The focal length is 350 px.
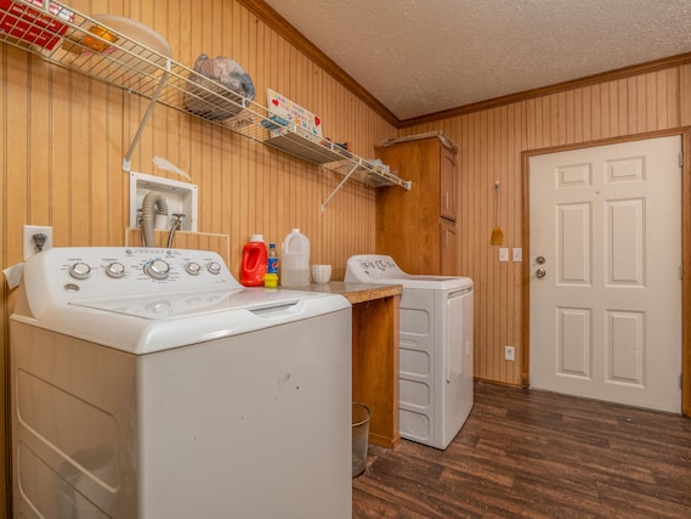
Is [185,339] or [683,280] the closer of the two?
[185,339]

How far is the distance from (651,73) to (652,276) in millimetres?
1384

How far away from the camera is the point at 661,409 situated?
2.32 metres

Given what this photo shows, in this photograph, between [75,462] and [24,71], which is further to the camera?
[24,71]

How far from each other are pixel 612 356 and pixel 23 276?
10.6 ft

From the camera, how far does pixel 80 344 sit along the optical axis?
0.69m

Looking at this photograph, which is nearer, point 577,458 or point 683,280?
point 577,458

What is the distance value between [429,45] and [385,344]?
182 centimetres

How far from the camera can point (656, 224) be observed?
2.34 m

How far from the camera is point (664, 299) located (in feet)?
7.59

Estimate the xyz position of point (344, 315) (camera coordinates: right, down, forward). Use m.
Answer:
(0.00, 0.18, 1.13)

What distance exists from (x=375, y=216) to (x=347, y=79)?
1.05 meters

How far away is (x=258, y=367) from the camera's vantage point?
0.80 meters

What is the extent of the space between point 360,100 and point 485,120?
42.8 inches

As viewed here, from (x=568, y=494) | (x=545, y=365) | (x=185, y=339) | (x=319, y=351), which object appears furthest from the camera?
(x=545, y=365)

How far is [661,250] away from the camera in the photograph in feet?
7.63

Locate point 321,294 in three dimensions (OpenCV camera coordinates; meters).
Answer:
(-0.08, 0.11, 1.10)

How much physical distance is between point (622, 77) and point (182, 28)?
111 inches

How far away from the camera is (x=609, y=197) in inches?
97.9

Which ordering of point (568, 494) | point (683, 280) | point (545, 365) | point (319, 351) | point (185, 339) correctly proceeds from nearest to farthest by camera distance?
point (185, 339) → point (319, 351) → point (568, 494) → point (683, 280) → point (545, 365)

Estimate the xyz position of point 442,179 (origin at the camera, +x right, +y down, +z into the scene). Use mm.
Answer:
(768, -632, 2729)

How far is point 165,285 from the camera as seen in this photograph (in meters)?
1.13

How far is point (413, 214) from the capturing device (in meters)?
2.78
